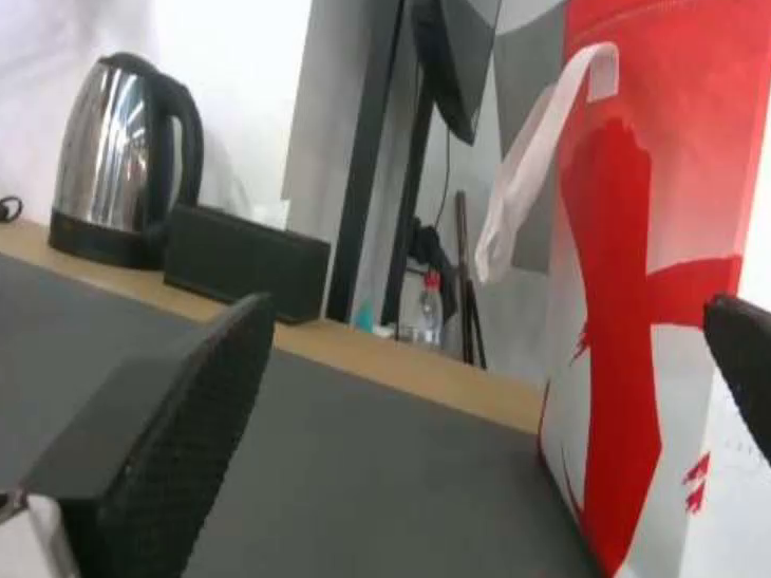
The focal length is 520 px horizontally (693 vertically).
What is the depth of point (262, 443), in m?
0.395
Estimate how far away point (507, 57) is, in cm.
178.9
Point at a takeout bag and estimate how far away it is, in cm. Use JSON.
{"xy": [749, 147], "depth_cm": 27.7}
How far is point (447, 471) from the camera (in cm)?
46.0
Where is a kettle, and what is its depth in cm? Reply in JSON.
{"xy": [115, 194], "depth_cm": 77.2}
